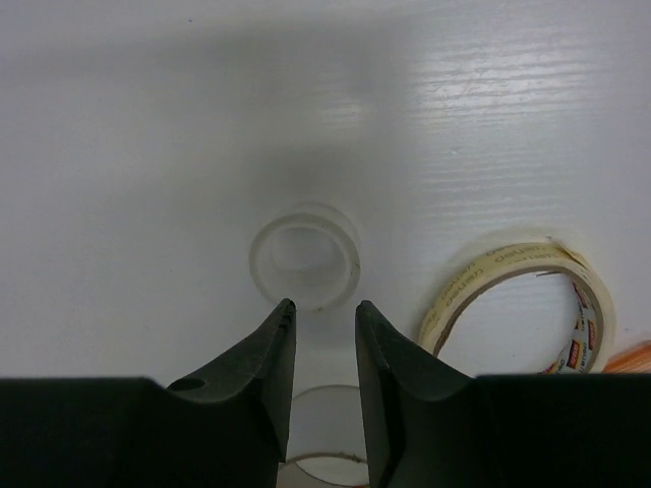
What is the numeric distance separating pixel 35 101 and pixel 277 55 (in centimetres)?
11.4

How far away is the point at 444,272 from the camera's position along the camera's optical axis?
18.7cm

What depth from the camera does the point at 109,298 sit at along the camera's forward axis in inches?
8.44

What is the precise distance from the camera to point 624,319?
18.5 cm

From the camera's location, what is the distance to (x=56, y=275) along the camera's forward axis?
0.694 ft

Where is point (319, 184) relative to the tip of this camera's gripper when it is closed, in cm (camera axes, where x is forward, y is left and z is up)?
(3.0, 0.3, 5.2)

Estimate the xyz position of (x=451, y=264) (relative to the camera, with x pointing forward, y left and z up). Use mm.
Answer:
(185, -57, -8)

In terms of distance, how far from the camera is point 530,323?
192mm

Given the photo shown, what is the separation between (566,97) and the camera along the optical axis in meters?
0.155

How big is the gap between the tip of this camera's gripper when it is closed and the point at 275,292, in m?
0.060

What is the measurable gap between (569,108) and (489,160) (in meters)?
0.035

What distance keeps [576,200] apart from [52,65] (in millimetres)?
235

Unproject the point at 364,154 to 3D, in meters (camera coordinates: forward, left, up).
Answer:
(0.171, -0.015, 0.041)

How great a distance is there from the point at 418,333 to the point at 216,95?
0.148m

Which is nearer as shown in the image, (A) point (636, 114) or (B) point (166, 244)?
(A) point (636, 114)

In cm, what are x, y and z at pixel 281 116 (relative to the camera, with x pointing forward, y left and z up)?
(16.9, 2.1, 5.7)

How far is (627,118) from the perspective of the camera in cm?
15.5

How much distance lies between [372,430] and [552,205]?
133mm

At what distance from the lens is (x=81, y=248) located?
20.4cm

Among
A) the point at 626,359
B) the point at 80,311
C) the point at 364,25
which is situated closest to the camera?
the point at 364,25

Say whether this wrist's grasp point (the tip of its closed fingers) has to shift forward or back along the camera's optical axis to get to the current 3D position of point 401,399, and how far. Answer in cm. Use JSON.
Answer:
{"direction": "back", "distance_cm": 8.9}

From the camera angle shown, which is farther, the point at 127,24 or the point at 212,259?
the point at 212,259

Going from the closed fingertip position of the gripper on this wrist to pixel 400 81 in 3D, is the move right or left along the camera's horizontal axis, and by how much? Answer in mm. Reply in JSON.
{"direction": "right", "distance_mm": 31}

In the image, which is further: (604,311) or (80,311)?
(80,311)

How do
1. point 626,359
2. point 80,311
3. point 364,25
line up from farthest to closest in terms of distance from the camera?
point 80,311 > point 626,359 > point 364,25

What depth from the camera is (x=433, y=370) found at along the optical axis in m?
0.079

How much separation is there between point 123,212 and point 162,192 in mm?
24
